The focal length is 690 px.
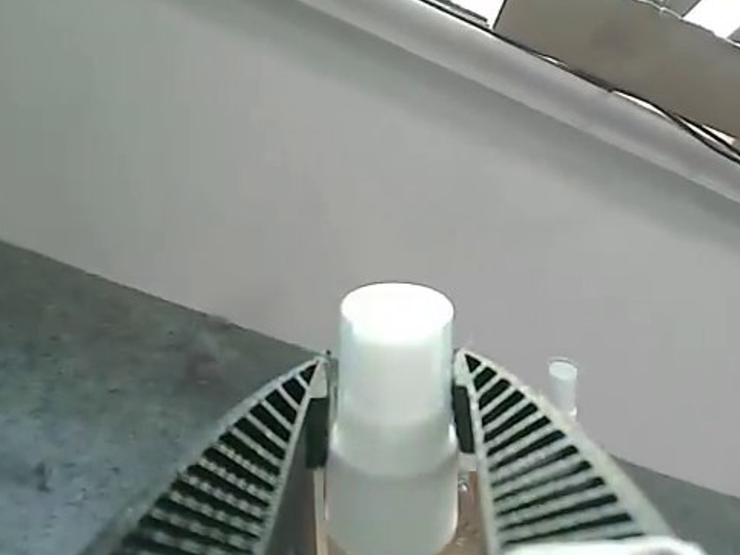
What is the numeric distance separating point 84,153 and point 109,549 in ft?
1.460

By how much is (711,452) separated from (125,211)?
0.516m

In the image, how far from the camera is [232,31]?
44.7 cm

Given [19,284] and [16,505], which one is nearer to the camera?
[16,505]

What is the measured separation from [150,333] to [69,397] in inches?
3.57

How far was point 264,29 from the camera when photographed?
0.446 metres

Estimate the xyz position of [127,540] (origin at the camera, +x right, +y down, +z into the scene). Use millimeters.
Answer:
(-30, 33, 87)

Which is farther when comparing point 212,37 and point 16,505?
point 212,37

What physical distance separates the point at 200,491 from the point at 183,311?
0.436 metres

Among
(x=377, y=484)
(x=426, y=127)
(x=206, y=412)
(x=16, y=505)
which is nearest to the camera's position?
(x=377, y=484)

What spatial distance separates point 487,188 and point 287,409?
0.394 meters

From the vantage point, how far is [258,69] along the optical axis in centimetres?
45.7

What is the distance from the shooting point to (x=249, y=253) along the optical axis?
1.677 feet

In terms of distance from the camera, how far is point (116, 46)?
452mm

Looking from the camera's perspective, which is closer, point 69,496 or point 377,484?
point 377,484

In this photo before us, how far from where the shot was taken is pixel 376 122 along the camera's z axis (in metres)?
0.472

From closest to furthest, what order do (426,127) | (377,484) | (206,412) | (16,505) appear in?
(377,484) < (16,505) < (206,412) < (426,127)

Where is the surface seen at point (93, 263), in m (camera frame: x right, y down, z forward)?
(-0.203, -0.011, 0.512)

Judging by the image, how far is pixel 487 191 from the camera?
492mm

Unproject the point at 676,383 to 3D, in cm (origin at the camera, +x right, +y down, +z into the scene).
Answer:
(25.1, 8.7, 56.1)

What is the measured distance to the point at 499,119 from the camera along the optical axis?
0.469 meters

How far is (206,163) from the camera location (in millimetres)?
484

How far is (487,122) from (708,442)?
34.3cm
